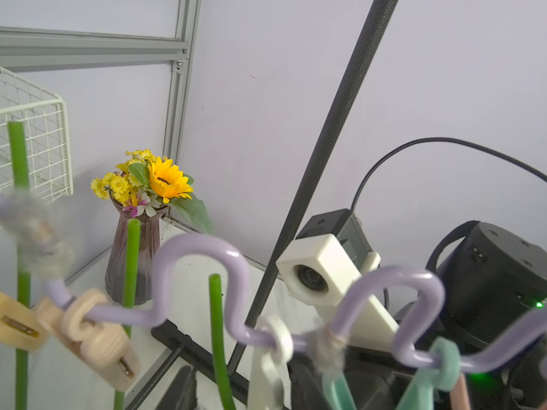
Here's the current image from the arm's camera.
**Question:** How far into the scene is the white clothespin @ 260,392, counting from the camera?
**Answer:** 82 millimetres.

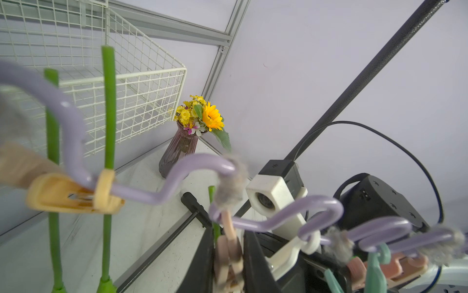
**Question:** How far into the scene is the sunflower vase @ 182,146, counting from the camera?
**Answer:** 481 millimetres.

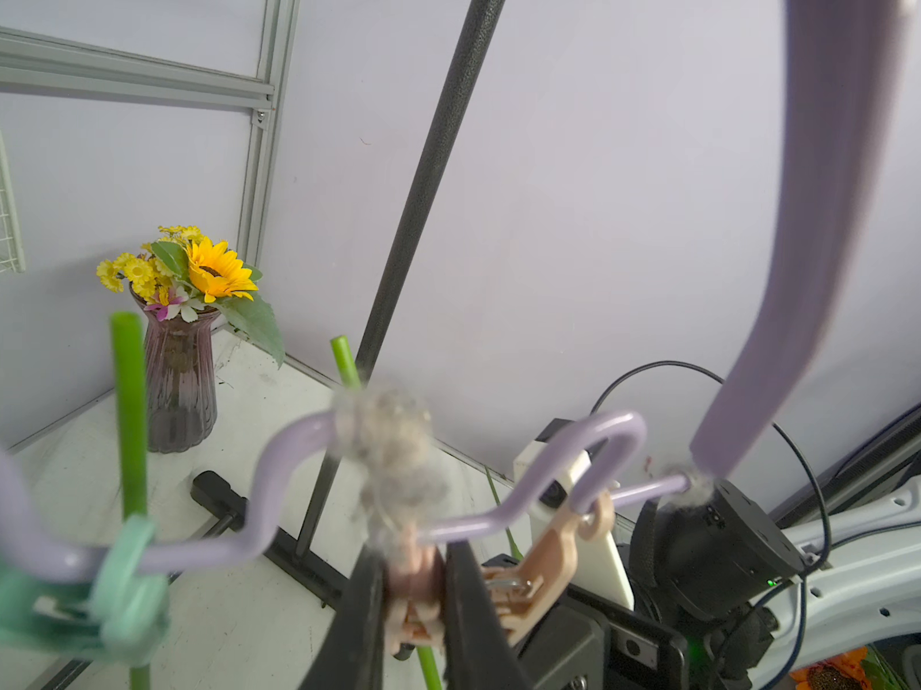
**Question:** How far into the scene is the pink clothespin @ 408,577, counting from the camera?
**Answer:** 82 millimetres.

